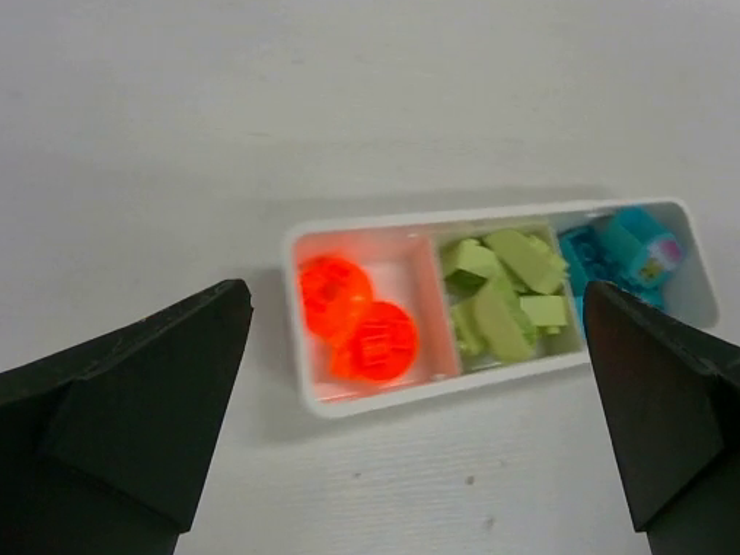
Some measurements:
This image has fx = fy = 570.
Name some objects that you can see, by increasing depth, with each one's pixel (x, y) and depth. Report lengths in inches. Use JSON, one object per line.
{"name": "orange round object", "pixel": [337, 292], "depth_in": 12.7}
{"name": "orange round object", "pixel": [383, 344], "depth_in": 12.8}
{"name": "green block", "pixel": [469, 341], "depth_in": 13.2}
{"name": "green block", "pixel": [493, 312], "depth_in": 13.3}
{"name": "green block", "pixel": [466, 264], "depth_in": 13.7}
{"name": "green block", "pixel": [514, 249], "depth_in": 13.9}
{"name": "white divided tray", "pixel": [399, 254], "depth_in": 14.0}
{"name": "green block", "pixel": [546, 312], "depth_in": 14.2}
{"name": "blue block", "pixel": [647, 254], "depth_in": 14.8}

